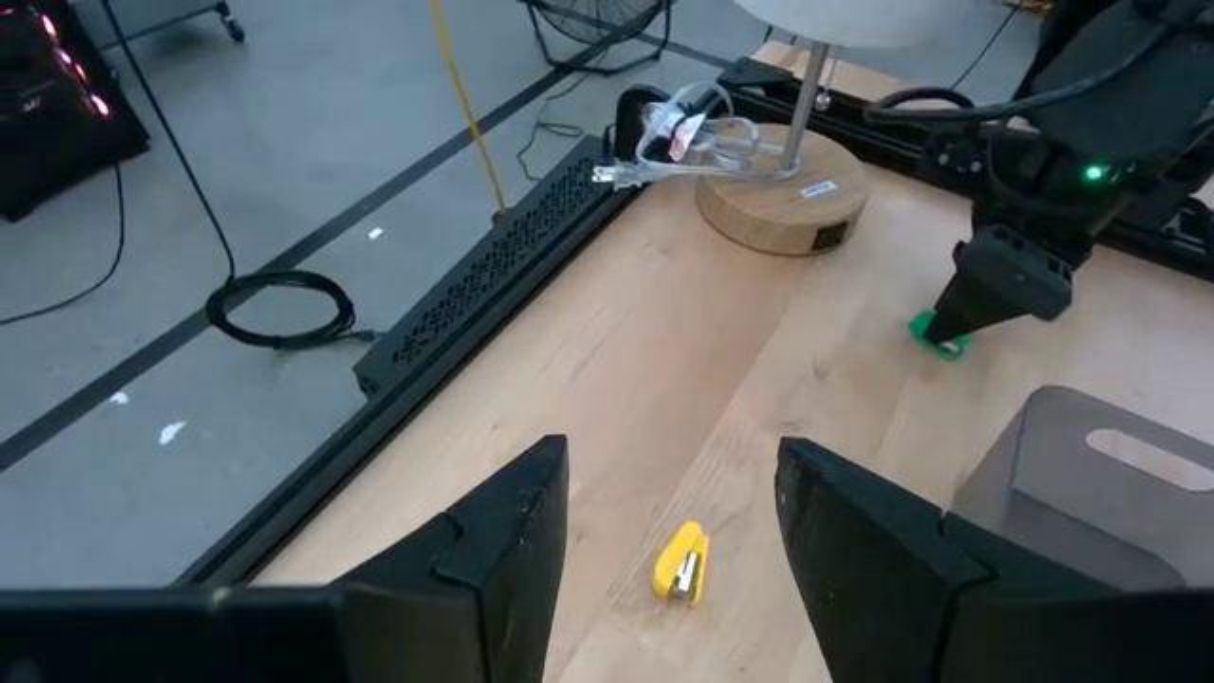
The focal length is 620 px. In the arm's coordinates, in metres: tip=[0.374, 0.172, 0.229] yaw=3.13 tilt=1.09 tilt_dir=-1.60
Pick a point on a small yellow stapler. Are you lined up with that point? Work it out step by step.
Small yellow stapler: pixel (681, 566)
Going straight down, the gripper lands: below the picture
Gap right in the picture ≈ 0.034 m
Gap up in the picture ≈ 0.070 m
Picture right, in the arm's axes = (cos(yaw), sin(yaw)) = (cos(3.13), sin(3.13)) = (-1.000, 0.012)
Picture up, in the arm's axes = (-sin(yaw), cos(yaw)) = (-0.012, -1.000)
Move = gap right × picture right + gap up × picture up = 0.034 × (-1.000, 0.012) + 0.070 × (-0.012, -1.000) = (-0.035, -0.070) m
New position = tip + move = (0.374, 0.172) + (-0.035, -0.070) = (0.339, 0.102) m
Distance to move = √((-0.035)² + (-0.070)²) = 0.078 m
Lined up (within 0.02 m)? 0.078 ≥ 0.02, so no
